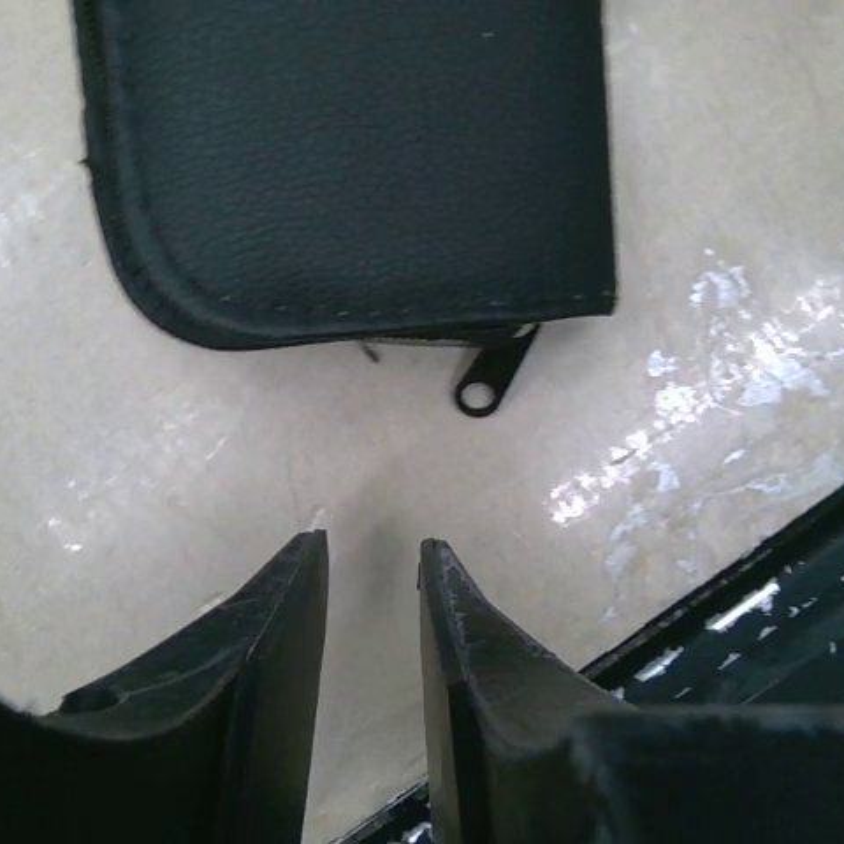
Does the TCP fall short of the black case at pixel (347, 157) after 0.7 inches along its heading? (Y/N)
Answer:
Y
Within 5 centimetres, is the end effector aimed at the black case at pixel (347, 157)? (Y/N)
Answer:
N
